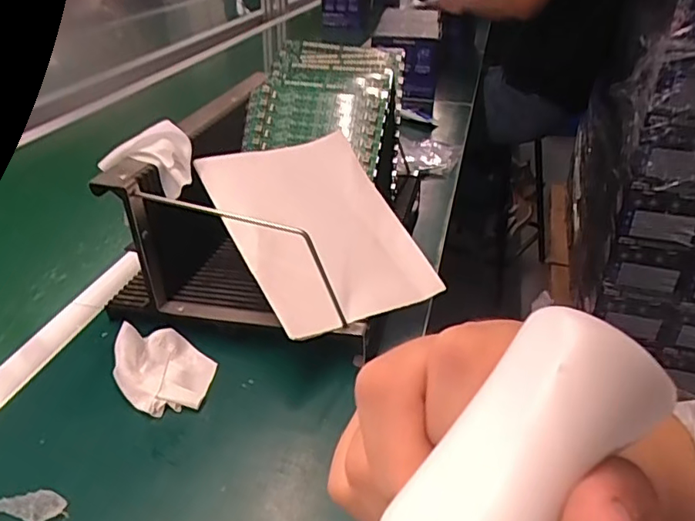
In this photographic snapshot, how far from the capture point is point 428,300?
1.944 ft

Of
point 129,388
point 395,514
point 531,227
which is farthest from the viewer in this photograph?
point 531,227

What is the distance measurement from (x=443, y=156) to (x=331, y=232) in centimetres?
47.1

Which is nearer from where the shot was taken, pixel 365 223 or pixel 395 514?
pixel 395 514

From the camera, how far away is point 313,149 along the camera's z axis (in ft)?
2.171

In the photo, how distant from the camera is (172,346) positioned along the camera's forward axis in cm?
54.6

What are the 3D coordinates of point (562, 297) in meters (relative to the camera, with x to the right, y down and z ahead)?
(0.690, 0.118, 1.806)

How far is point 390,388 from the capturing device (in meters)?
0.133

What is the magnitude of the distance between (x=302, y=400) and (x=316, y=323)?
0.071 metres

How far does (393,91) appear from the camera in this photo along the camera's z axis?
72.0 cm

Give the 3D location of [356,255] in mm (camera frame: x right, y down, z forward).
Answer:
(9, -5, 601)

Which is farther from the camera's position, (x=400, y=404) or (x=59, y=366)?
(x=59, y=366)

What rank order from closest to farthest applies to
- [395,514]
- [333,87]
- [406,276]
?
[395,514] → [406,276] → [333,87]

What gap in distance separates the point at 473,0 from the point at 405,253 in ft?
4.233

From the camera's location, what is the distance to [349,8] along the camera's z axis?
6.340ft

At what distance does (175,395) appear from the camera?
0.498m

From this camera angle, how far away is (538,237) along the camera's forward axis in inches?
76.02

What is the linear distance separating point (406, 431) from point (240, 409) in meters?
0.396

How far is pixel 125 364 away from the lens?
1.652 feet

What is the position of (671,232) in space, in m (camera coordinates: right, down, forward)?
(0.682, -0.059, 1.182)

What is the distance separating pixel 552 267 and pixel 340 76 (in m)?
1.279

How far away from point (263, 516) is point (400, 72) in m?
0.549
